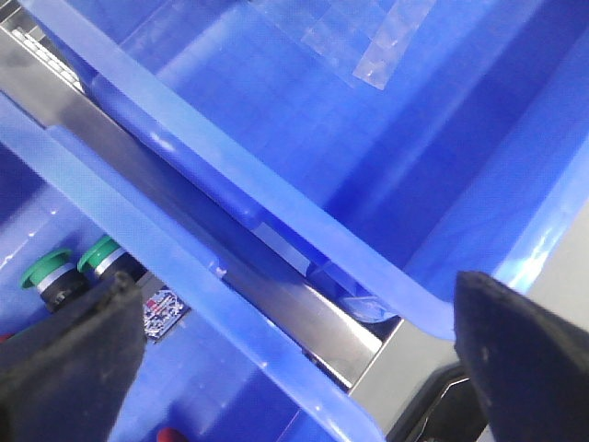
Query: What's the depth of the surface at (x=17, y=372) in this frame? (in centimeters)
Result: 6.2 centimeters.
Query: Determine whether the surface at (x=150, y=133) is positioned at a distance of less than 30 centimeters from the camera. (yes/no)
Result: Yes.
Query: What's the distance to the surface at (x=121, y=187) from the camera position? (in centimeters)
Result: 19.9 centimeters.
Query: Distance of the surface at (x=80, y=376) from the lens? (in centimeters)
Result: 7.6 centimeters.
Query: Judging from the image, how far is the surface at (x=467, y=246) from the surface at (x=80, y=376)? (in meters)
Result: 0.227 meters.
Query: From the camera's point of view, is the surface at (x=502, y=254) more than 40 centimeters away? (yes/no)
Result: No.
